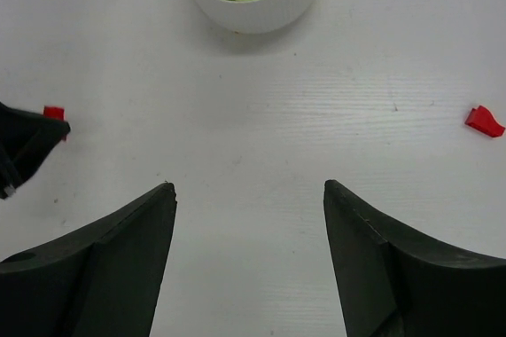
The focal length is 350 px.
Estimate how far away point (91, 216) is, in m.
0.401
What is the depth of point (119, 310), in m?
0.090
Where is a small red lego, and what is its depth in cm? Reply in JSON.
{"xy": [481, 119], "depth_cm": 34.8}
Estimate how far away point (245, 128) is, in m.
0.389
